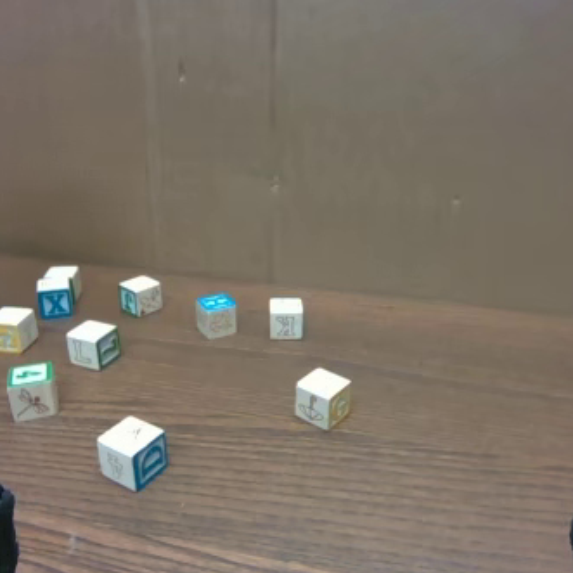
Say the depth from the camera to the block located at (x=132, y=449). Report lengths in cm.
Approx. 34.1 cm
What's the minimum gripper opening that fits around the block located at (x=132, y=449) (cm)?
Approx. 4.4 cm
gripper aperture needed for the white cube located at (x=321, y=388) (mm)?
Approx. 39 mm
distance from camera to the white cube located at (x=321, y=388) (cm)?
Approx. 40.6 cm
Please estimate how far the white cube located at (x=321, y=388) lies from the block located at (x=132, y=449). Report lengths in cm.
Approx. 13.6 cm
